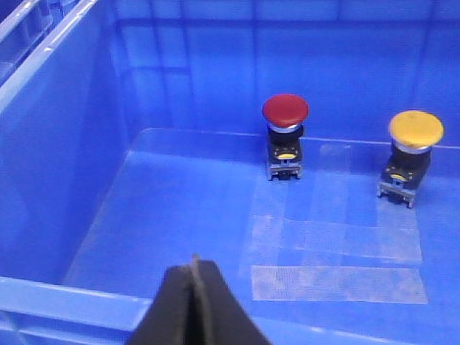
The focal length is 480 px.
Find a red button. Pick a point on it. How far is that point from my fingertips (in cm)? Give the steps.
Where the fingertips would meet: at (195, 301), depth ≈ 11.7 cm
Red button: at (285, 110), depth ≈ 41.2 cm
Ahead = object depth − fingertip depth = 41.2 − 11.7 = 29.5 cm
Right of the fingertips ≈ 8.5 cm
Down from the fingertips ≈ -8.1 cm
Total distance = √(ahead² + right² + down²) = √(29.5² + 8.5² + (-8.1)²) = 31.8 cm
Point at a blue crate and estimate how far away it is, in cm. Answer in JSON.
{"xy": [112, 162], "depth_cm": 47.8}
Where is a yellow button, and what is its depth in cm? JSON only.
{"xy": [418, 130], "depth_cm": 37.2}
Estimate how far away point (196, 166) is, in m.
0.486
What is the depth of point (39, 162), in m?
0.353
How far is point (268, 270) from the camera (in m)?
0.390
